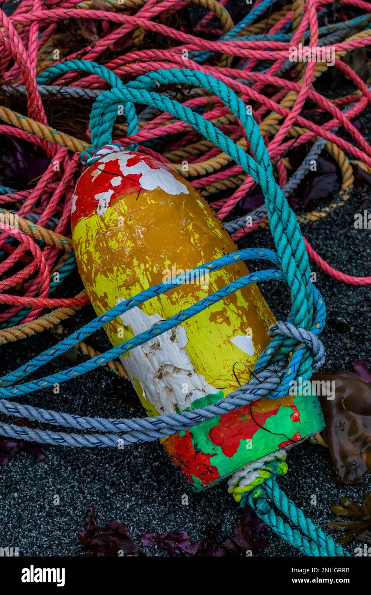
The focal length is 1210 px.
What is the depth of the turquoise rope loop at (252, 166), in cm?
90.5
